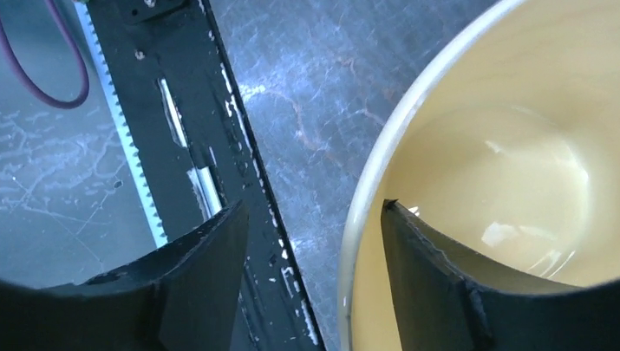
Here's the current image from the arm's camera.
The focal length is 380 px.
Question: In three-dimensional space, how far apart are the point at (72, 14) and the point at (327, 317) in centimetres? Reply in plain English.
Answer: approx 40.0 cm

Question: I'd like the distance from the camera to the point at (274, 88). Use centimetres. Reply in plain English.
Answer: About 36.1 cm.

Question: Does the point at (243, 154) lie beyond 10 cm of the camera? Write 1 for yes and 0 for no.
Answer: 1

